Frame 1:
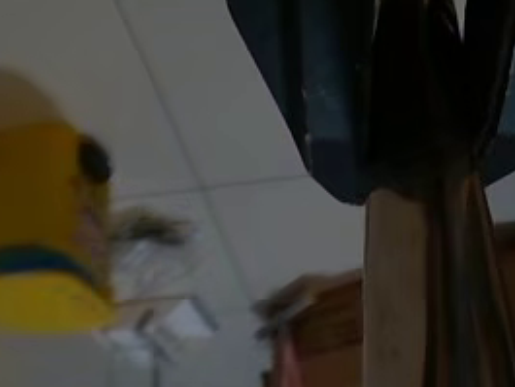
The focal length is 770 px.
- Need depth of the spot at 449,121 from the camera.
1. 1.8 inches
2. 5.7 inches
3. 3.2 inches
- 3
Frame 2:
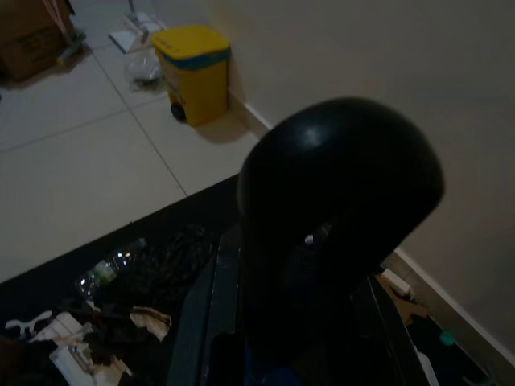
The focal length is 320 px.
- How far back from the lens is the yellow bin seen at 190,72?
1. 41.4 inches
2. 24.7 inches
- 1
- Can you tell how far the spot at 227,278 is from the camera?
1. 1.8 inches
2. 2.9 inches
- 2
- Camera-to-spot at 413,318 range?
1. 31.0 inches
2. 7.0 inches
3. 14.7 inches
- 1
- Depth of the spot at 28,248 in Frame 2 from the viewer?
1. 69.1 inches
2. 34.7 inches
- 2
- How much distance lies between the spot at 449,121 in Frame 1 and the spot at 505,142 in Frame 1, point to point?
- 0.3 inches
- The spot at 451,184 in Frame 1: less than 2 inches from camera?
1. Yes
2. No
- 2
